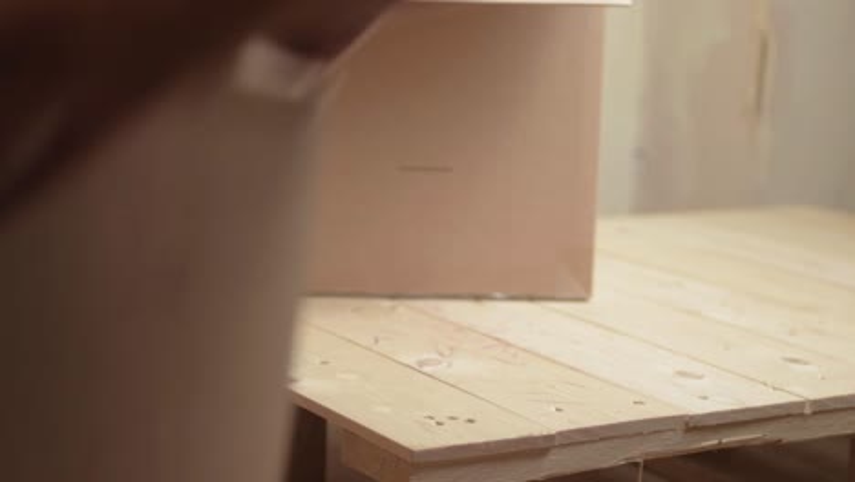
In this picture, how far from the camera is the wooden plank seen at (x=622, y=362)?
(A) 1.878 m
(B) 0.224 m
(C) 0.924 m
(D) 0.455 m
A
